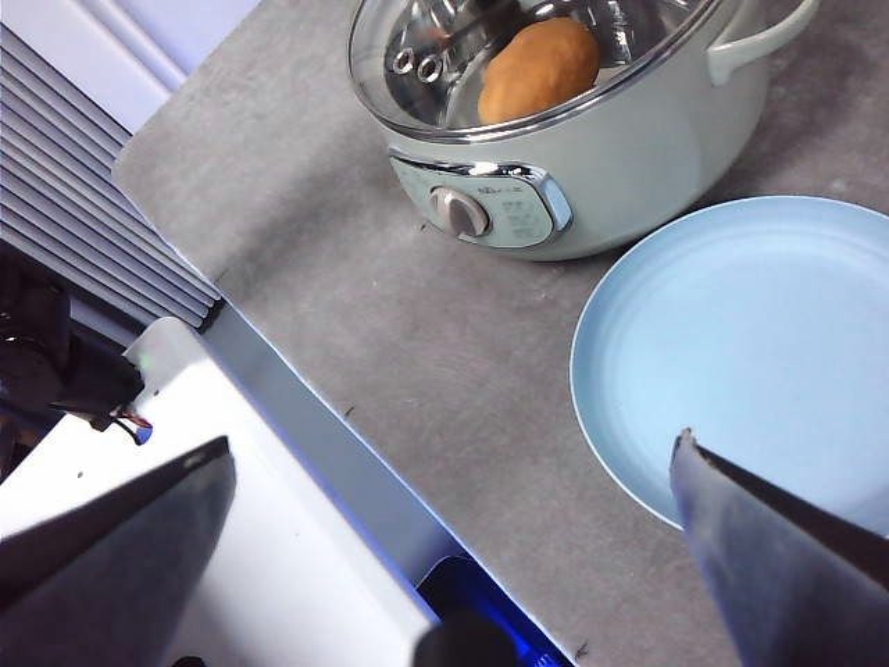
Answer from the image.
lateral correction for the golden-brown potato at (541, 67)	right
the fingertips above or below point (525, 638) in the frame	above
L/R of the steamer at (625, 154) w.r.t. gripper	right
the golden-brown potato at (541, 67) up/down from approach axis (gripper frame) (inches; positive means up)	3
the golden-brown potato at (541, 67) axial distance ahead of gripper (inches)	12
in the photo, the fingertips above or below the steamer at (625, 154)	below
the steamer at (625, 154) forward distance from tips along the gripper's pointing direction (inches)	9
